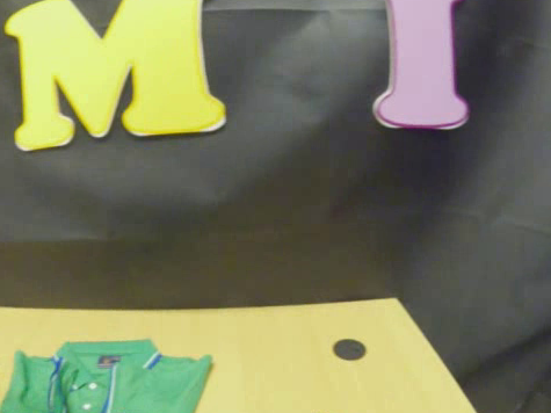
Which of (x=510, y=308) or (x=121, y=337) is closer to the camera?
(x=121, y=337)

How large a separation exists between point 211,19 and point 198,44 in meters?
0.052

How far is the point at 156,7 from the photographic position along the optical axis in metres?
0.473

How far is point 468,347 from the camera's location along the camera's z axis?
25.54 inches

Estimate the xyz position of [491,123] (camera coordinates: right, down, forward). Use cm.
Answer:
(38.0, -17.7, 55.8)

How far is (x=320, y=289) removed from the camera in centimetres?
67.5

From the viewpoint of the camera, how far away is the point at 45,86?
48.4 cm

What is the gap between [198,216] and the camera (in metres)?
0.567

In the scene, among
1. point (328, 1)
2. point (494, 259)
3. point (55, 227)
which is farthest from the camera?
point (494, 259)

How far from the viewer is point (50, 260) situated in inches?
22.35

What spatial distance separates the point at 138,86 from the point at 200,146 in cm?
14.2

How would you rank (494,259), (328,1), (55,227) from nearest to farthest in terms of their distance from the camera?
(328,1), (55,227), (494,259)

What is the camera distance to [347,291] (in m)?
0.686

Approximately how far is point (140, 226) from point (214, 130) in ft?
0.680

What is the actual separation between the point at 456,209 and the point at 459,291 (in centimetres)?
18.4

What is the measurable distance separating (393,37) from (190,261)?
1.734 ft

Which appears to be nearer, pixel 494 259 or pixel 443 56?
pixel 443 56

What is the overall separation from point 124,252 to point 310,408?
1.333 ft

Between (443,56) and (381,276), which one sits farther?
(381,276)

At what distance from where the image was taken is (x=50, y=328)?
0.556 m

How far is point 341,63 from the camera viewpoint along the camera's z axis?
1.666 ft

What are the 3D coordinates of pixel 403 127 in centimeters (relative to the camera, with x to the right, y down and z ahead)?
(19.7, -14.2, 53.7)

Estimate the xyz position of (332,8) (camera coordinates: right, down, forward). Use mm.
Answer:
(98, -346, 490)
